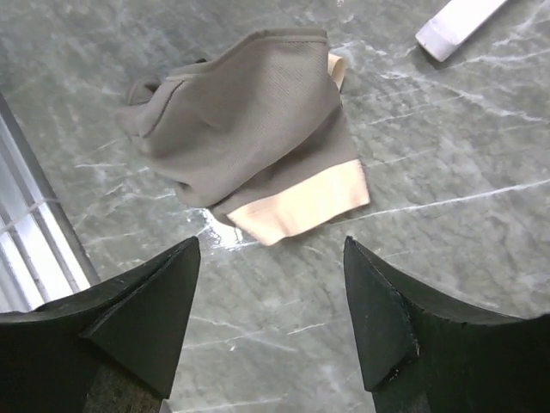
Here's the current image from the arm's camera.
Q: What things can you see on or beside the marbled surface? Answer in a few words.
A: Grey-brown cloth with peach band, white object, ridged silver metal item
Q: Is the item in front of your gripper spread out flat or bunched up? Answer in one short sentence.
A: It is loosely folded and bunched up.
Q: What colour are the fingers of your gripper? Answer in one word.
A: Black
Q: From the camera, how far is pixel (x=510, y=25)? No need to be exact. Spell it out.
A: Twenty-seven centimetres.
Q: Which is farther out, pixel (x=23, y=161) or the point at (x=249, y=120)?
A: Pixel (x=23, y=161).
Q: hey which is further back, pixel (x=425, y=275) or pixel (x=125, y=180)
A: Pixel (x=125, y=180).
